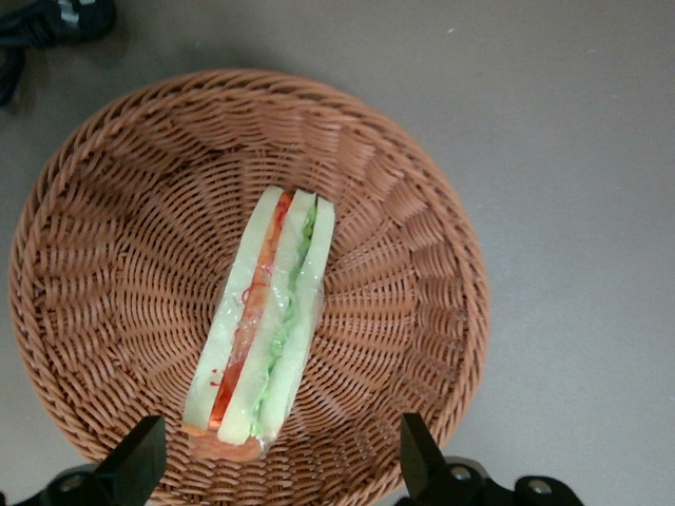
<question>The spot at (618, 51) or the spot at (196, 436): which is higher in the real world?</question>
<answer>spot at (196, 436)</answer>
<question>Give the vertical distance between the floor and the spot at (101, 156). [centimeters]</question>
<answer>4.5</answer>
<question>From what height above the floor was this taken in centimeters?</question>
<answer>28.8</answer>
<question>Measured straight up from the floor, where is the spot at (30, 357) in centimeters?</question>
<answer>5.3</answer>
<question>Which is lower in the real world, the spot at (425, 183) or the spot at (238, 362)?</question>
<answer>spot at (425, 183)</answer>
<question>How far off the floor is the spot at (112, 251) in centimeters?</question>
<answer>1.5</answer>
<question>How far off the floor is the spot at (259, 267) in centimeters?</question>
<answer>7.0</answer>
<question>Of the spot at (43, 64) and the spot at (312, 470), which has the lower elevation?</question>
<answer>spot at (43, 64)</answer>
